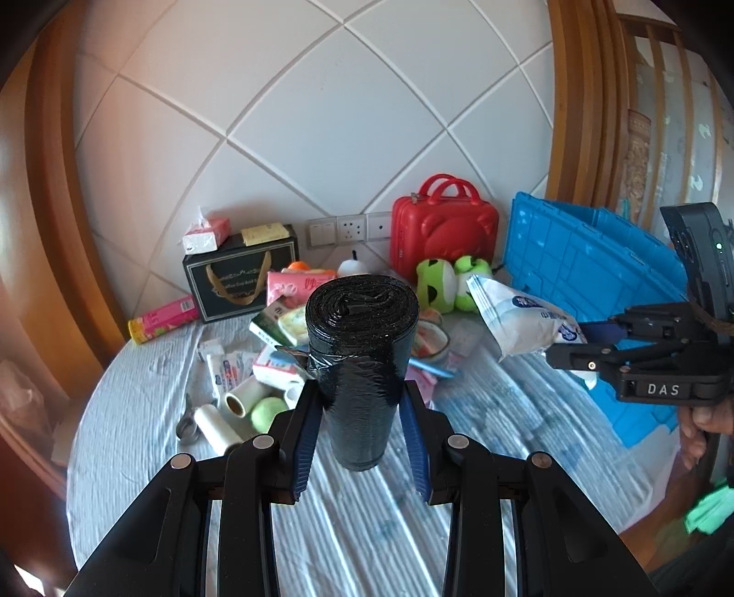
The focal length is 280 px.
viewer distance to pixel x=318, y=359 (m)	0.09
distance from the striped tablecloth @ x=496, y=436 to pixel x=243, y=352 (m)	0.50
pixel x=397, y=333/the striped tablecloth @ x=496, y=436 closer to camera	pixel x=397, y=333
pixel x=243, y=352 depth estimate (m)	0.53
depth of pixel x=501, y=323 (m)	0.16
